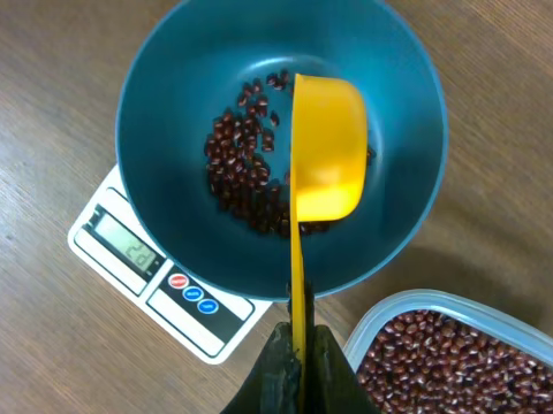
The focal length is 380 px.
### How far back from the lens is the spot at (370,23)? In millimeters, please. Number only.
197

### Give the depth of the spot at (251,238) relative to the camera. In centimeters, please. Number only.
24.9

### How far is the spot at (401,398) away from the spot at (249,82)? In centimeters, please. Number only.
23.2

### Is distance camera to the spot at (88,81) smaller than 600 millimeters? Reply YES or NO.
YES

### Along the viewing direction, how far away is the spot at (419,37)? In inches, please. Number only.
11.0

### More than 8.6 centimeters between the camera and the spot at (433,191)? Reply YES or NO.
YES

